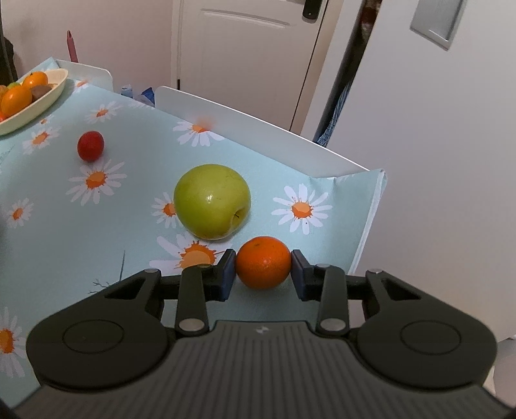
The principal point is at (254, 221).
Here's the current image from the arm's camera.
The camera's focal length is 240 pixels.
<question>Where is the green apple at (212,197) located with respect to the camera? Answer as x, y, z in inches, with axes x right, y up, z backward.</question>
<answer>[-1.2, 0.0, -6.0]</answer>
